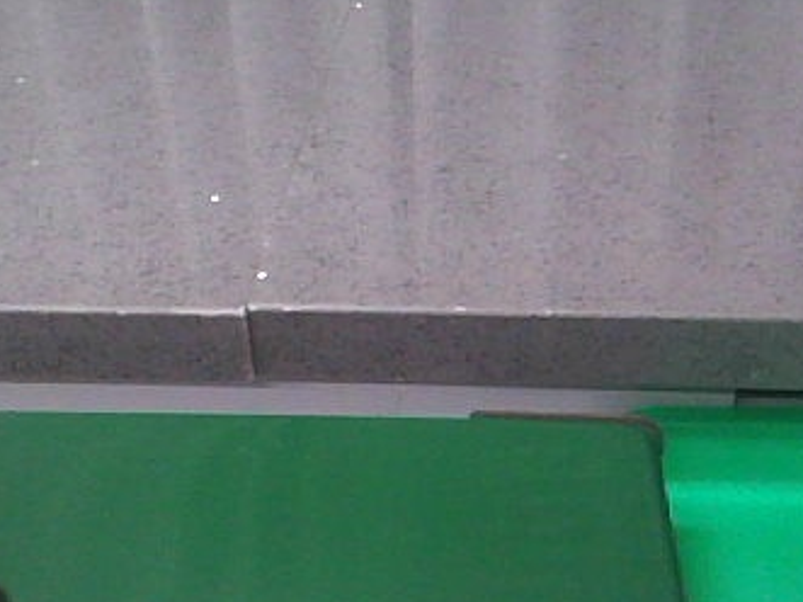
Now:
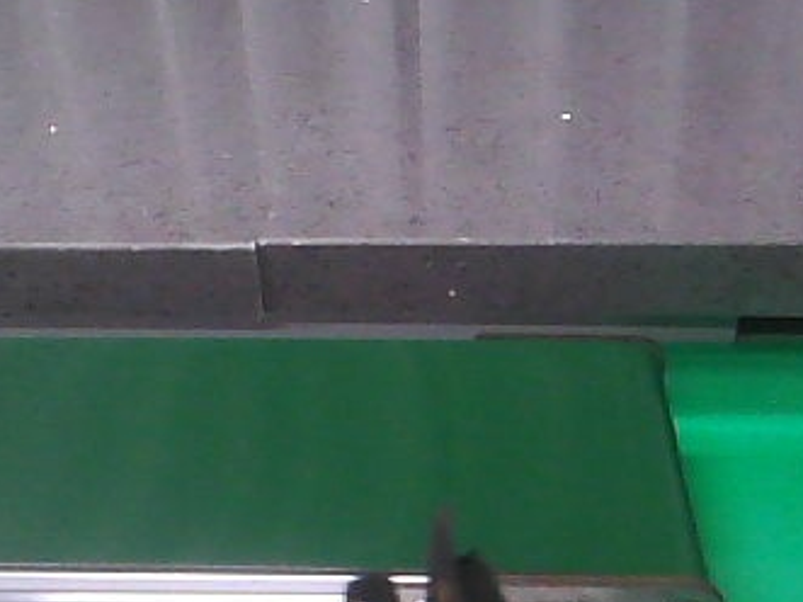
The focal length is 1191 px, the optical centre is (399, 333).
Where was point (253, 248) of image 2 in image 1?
[243, 314]
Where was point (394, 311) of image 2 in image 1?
[387, 377]
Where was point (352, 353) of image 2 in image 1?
[345, 436]
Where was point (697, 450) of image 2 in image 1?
[691, 523]
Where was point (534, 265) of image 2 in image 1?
[531, 336]
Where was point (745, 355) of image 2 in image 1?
[743, 423]
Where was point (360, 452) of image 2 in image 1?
[353, 557]
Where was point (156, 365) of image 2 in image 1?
[144, 447]
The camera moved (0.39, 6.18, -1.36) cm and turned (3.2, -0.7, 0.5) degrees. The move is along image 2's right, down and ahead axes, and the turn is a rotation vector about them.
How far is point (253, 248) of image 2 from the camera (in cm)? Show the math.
Same point in image 1: (243, 314)
Lens distortion: small
With the camera's turn undone = (243, 314) rotated by (-3.2, 0.7, -0.5) degrees = (258, 382)
Parallax in y = 382 - 248 = 134 px
Pixels from centre = 382 - 333 = 49 px
Depth = (focal length * move down - pixels from centre * move ahead) / parallax = (1191 * 6.18 - 49 * (-1.36)) / 134 = (7360.38 - (-66.64)) / 134 = 7427.02 / 134 = 55.4 cm
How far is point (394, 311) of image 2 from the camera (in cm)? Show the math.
Same point in image 1: (387, 377)
Lens distortion: small
With the camera's turn undone = (387, 377) rotated by (-3.2, 0.7, -0.5) degrees = (402, 444)
Parallax in y = 444 - 311 = 133 px
Pixels from centre = 444 - 333 = 111 px
Depth = (focal length * move down - pixels from centre * move ahead) / parallax = (1191 * 6.18 - 111 * (-1.36)) / 133 = (7360.38 - (-150.96)) / 133 = 7511.34 / 133 = 56.5 cm
